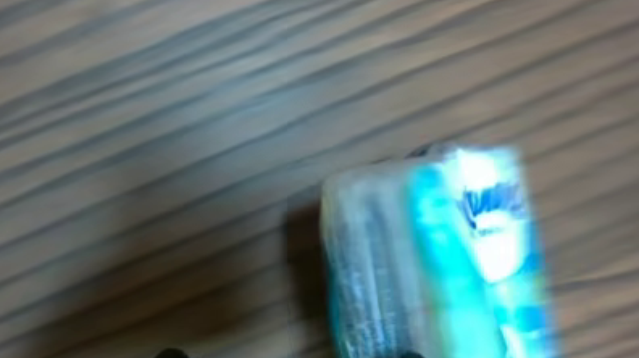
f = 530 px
**What's the camera depth reading for the surface at (x=583, y=260) (m)? Round it.**
The range from the camera to the surface at (x=583, y=260) is 0.15 m.

**How far does the surface at (x=21, y=168) lie from the point of view of this shot (m)? Round it.**
From the viewpoint of this photo, the surface at (x=21, y=168) is 0.12 m away.

**Say the depth of the surface at (x=44, y=300). (Unit: m) Round it.**
The camera is separated from the surface at (x=44, y=300) by 0.12 m.

**Depth comparison between the surface at (x=15, y=260) and the surface at (x=605, y=28): which is farther?**
As for the surface at (x=15, y=260) and the surface at (x=605, y=28), the farther away is the surface at (x=605, y=28).

**The surface at (x=194, y=8) and the surface at (x=565, y=97): which one is nearer to the camera?**
Between the surface at (x=194, y=8) and the surface at (x=565, y=97), the one closer to the camera is the surface at (x=194, y=8).

**How far is the surface at (x=194, y=8) away from the surface at (x=44, y=300) (m)? Round it.**
The direct distance between the surface at (x=194, y=8) and the surface at (x=44, y=300) works out to 0.08 m.

